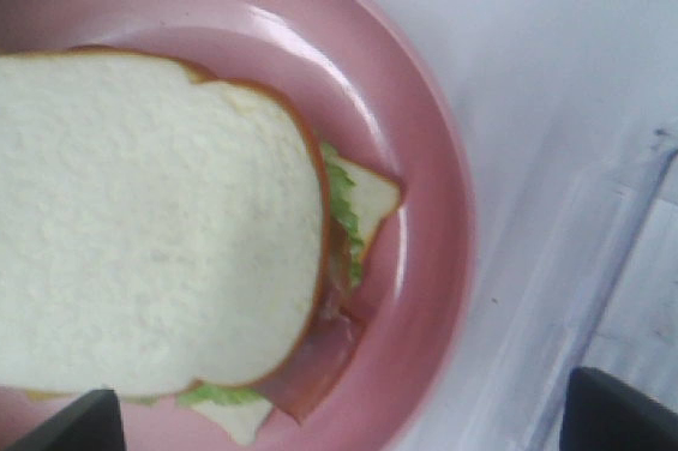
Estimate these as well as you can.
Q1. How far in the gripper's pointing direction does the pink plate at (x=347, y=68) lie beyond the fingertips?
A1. 123 mm.

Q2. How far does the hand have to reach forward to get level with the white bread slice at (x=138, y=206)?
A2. 70 mm.

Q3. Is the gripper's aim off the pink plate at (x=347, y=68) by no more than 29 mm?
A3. No.

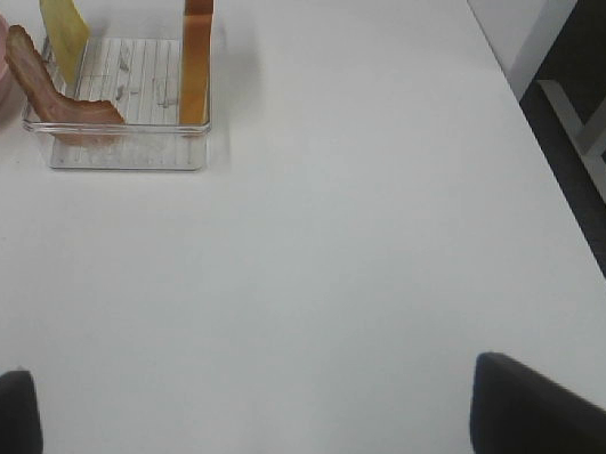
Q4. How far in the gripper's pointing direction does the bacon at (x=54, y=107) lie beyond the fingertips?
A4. 343 mm.

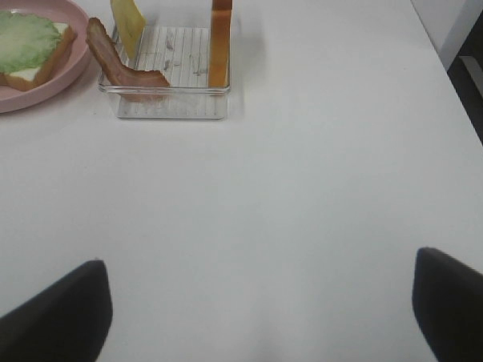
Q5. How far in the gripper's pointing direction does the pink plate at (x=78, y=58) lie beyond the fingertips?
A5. 368 mm.

